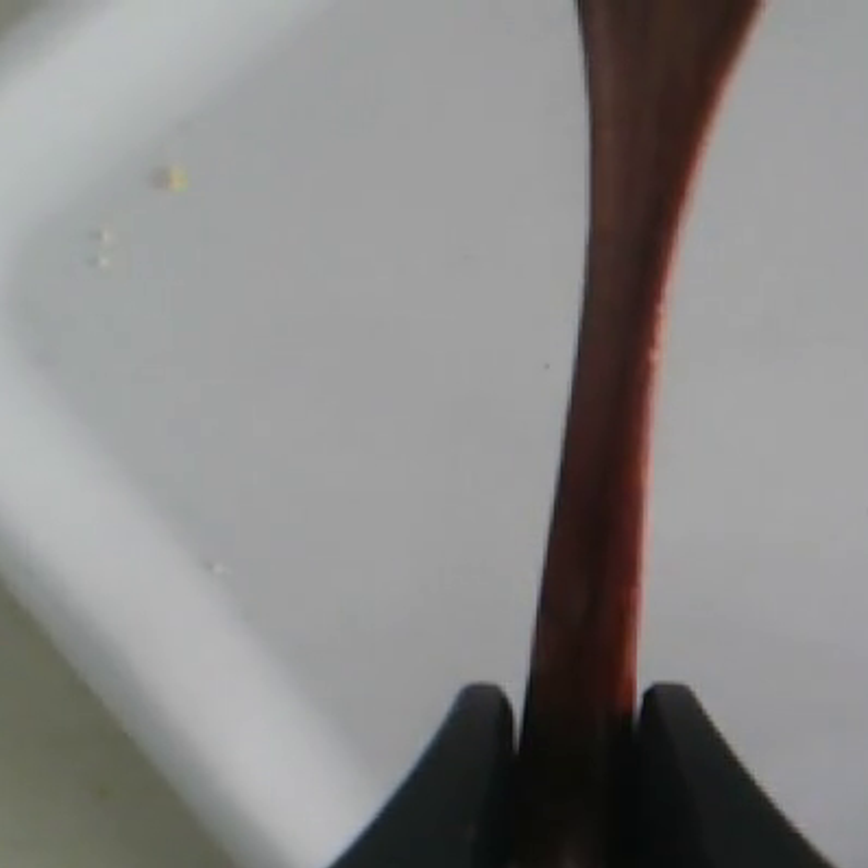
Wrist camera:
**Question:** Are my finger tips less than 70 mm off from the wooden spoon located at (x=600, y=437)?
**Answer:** yes

